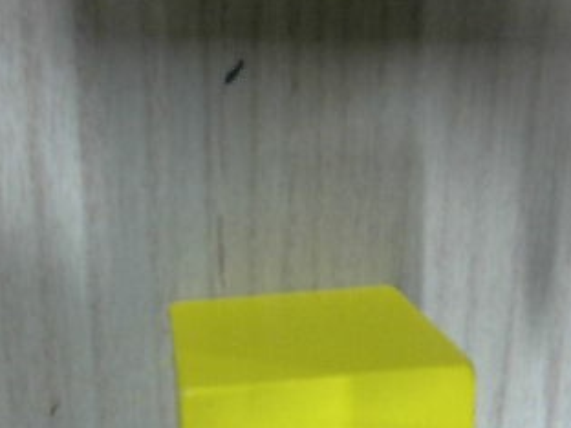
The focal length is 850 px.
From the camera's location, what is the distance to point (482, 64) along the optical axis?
0.181 m

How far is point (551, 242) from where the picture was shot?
0.192 meters

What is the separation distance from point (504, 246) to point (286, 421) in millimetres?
78

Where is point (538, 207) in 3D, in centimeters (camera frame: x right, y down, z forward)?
(5.7, -0.1, 18.9)

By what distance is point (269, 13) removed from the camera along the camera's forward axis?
17.0 centimetres

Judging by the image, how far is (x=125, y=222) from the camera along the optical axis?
17.3 centimetres

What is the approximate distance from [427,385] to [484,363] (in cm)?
6.0

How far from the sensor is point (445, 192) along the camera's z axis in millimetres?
185

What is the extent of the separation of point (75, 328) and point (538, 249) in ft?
0.338

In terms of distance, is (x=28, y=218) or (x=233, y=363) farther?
(x=28, y=218)

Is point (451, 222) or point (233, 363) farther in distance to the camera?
point (451, 222)

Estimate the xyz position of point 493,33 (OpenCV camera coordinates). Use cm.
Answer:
(4.3, -3.8, 18.0)

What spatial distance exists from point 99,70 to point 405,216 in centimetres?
7.0

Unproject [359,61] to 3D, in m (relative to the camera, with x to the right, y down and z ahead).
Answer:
(0.015, -0.031, 0.176)

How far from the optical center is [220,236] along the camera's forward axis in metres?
0.177

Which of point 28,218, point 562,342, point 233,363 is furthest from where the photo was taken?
point 562,342

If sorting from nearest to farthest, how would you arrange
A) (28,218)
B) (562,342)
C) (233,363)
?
(233,363), (28,218), (562,342)

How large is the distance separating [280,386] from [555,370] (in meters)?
0.091

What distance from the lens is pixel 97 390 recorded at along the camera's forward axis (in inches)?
7.02

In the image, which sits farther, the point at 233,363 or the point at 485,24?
the point at 485,24

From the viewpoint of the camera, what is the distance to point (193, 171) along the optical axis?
6.84 inches

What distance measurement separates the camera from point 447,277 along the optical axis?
0.188 meters

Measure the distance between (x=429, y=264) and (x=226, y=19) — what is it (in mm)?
68
